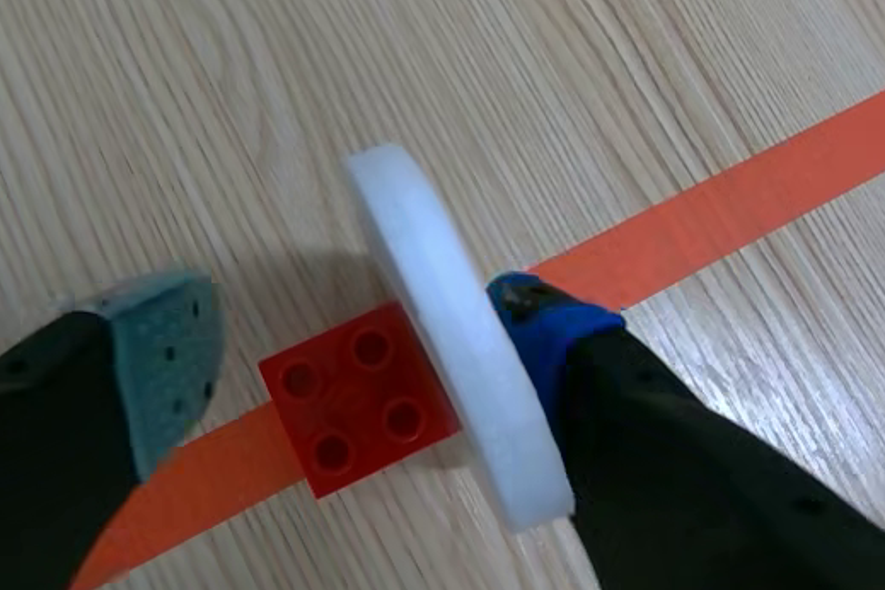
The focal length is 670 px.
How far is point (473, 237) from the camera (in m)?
0.173
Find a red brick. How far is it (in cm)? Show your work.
Pixel: (352, 410)
Edge pixels: (326, 331), (388, 464)
Apparent size = sqrt((388 - 326)^2 + (464 - 331)^2) = 147 px
Physical size: about 3.2 cm
Depth = focal length * physical size / apparent size = 670 * 3.2 / 147 = 14.6 cm
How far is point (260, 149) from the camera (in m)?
0.173
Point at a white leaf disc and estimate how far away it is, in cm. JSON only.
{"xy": [445, 318], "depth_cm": 8.4}
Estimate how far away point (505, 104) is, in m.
0.180
